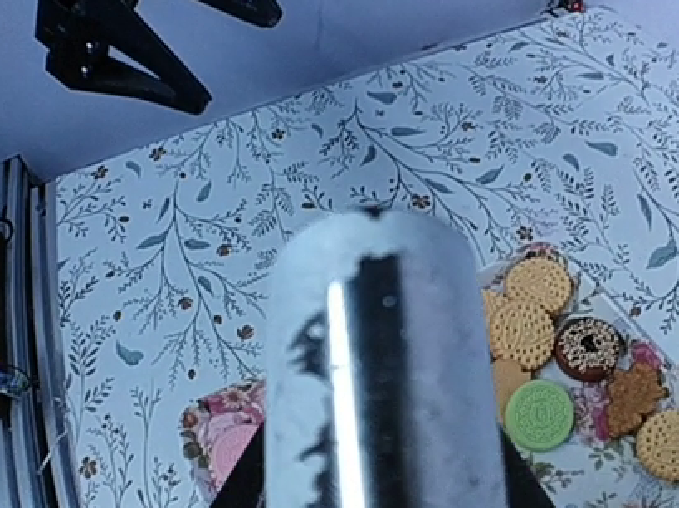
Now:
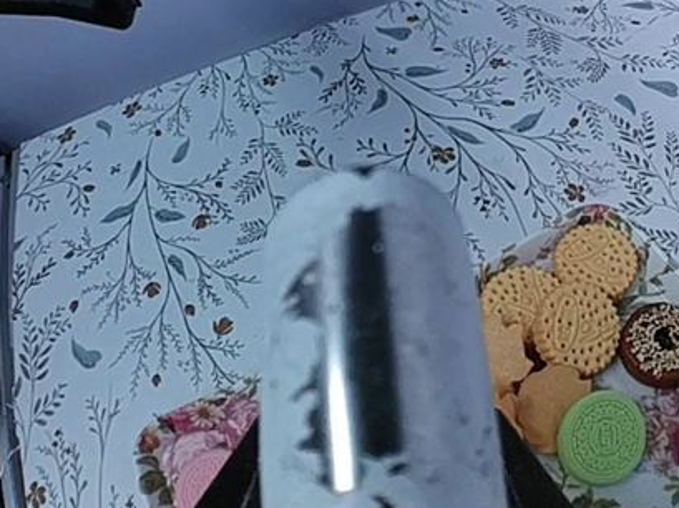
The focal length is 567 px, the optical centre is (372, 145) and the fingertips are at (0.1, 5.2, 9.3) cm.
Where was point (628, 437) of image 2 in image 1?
[559, 415]
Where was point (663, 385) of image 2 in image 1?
[588, 380]
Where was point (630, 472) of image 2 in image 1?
[561, 442]
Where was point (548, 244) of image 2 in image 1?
[501, 273]
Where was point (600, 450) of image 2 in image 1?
[537, 423]
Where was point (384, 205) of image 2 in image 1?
[396, 251]
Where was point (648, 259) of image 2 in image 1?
[580, 285]
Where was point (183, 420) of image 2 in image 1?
[217, 402]
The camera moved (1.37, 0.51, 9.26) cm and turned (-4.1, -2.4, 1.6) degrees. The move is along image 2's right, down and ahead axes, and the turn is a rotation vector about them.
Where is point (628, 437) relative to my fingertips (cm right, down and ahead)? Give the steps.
In image 1: (559, 415)
Lens distortion: too large to triangulate
Depth: about 21.5 cm
Right of the camera: about 11.6 cm
Down from the camera: about 13.2 cm
Offset = (right, down, depth) - fingertips = (11.6, 13.2, 21.5) - (0.1, 5.2, 9.3) = (11.5, 8.0, 12.2) cm
Is that point where the fingertips would close? no
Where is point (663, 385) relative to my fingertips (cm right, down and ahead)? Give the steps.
In image 1: (588, 380)
Lens distortion: too large to triangulate
Depth: about 23.3 cm
Right of the camera: about 14.1 cm
Down from the camera: about 11.7 cm
Offset = (right, down, depth) - fingertips = (14.1, 11.7, 23.3) - (0.1, 5.2, 9.3) = (14.0, 6.5, 14.0) cm
Is that point where the fingertips would close? no
